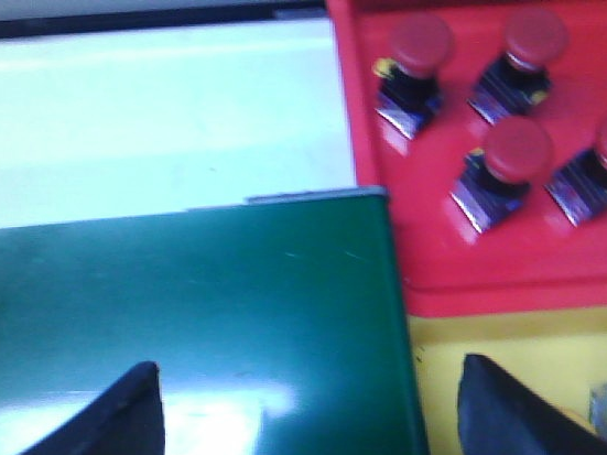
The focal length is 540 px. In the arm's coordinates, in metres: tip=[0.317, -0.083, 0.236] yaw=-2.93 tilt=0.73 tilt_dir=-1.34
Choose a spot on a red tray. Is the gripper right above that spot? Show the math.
Red tray: pixel (538, 261)
Going straight down, the gripper lands at: (327, 434)
Offset right in the picture ≈ 0.141 m
Offset up in the picture ≈ 0.108 m
Picture right, in the arm's axes = (cos(yaw), sin(yaw)) = (cos(-2.93), sin(-2.93)) = (-0.978, -0.210)
Picture up, in the arm's axes = (-sin(yaw), cos(yaw)) = (0.210, -0.978)
Move = offset right × picture right + offset up × picture up = 0.141 × (-0.978, -0.210) + 0.108 × (0.210, -0.978) = (-0.115, -0.135) m
Target = tip + move = (0.317, -0.083) + (-0.115, -0.135) = (0.202, -0.218) m
Distance to move = √((-0.115)² + (-0.135)²) = 0.177 m
Lined up (within 0.02 m)? 0.177 ≥ 0.02, so no
